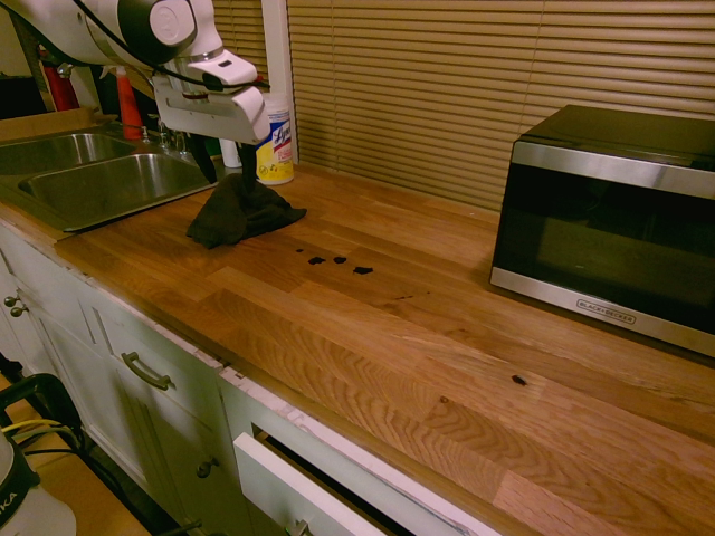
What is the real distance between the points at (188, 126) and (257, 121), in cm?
14.0
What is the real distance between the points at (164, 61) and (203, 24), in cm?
9.3
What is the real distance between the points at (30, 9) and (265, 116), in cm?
28.6
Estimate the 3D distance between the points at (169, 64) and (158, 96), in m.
0.105
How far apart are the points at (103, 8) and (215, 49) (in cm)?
15.0
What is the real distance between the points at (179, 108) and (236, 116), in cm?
11.6
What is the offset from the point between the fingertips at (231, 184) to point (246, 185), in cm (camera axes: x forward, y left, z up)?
-3.3, -3.3, -0.8
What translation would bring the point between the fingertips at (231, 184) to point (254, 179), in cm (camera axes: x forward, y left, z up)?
-2.8, -4.5, 0.4
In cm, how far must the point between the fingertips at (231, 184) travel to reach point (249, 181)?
5.4
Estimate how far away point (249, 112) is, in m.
0.624
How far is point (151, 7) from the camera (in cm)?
48.9
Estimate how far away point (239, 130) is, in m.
0.653
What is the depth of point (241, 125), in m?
0.645
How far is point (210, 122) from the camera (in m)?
0.672
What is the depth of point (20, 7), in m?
0.484
